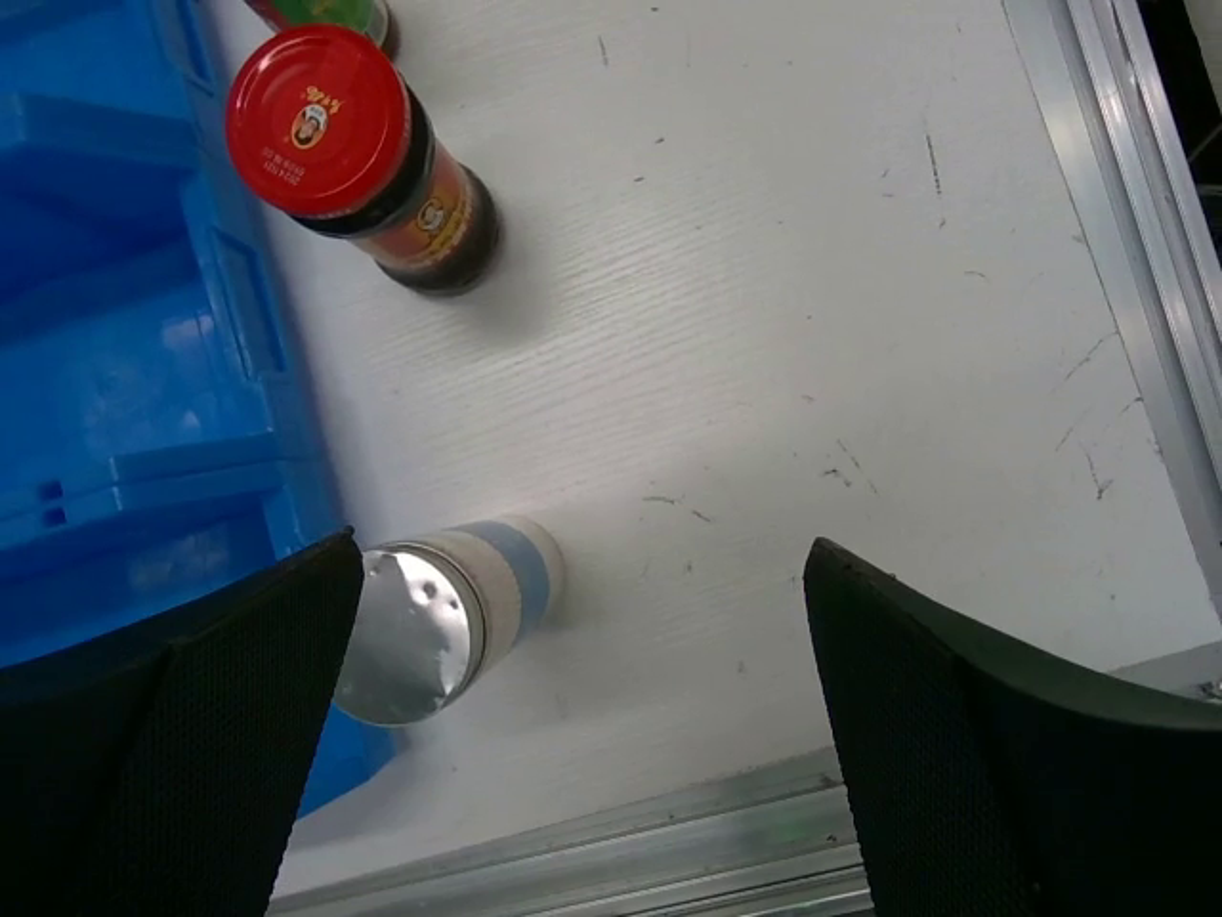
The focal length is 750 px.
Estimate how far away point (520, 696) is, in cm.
38.4
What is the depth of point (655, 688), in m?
0.375
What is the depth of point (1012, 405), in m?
0.356
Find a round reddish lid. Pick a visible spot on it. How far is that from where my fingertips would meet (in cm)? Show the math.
Where the fingertips would meet: pixel (579, 553), depth ~ 14.9 cm
Round reddish lid: pixel (316, 119), depth ~ 25.6 cm
Ahead = object depth - fingertip depth = 25.6 - 14.9 = 10.7 cm
Right of the fingertips ~ -9.6 cm
Down from the fingertips ~ -13.8 cm
Distance = sqrt(ahead**2 + right**2 + down**2) = sqrt(10.7**2 + (-9.6)**2 + (-13.8)**2) = 19.9 cm
